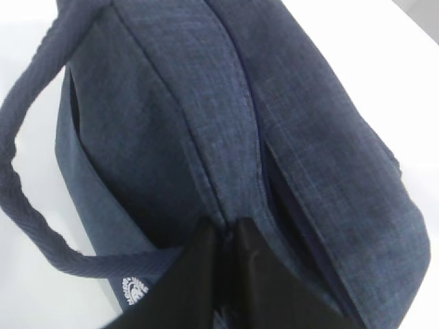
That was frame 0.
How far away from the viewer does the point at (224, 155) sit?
0.101 meters
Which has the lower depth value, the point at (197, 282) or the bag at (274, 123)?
The point at (197, 282)
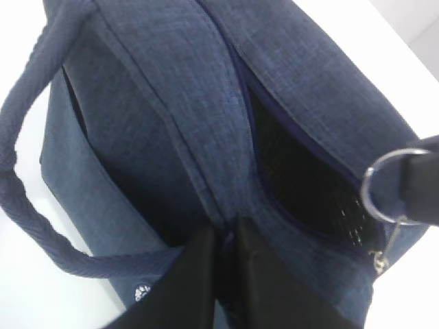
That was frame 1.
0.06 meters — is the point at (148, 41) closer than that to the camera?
No
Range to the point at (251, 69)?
0.117 meters
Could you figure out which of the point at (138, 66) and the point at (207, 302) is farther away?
The point at (138, 66)
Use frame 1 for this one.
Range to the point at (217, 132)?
0.101 meters
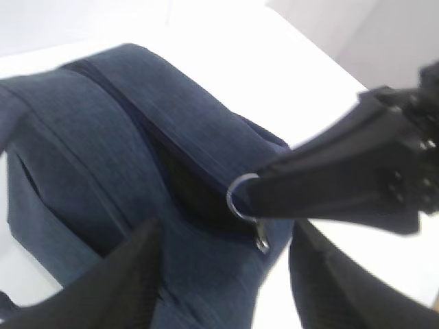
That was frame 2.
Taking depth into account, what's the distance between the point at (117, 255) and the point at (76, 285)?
0.015 meters
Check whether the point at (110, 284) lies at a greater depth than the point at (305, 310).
No
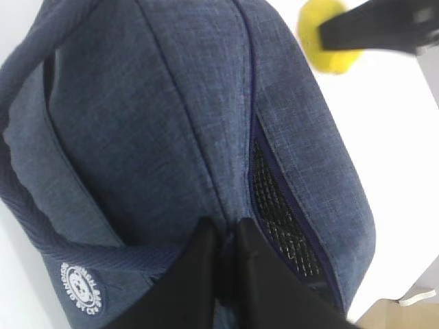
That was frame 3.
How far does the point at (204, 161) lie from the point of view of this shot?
0.109 meters
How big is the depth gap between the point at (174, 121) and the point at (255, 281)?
0.031 meters
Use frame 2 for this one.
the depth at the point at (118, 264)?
0.086 meters
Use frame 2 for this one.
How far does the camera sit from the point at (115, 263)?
0.087 meters
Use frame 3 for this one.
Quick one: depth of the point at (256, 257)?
0.091 meters
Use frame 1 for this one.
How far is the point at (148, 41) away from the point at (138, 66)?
0.009 meters
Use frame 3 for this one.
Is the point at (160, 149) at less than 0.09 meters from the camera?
No
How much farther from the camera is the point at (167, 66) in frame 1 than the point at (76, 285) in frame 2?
0.022 meters
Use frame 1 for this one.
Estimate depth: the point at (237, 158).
0.104 meters
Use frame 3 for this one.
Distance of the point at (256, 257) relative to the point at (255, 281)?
0.012 meters
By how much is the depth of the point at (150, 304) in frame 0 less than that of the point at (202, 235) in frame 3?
0.033 meters
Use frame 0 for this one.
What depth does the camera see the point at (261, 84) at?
0.120 meters
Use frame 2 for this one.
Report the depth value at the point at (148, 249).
0.099 meters
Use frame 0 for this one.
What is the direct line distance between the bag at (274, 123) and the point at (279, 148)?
0.009 meters
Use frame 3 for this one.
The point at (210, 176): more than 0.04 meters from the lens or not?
Yes
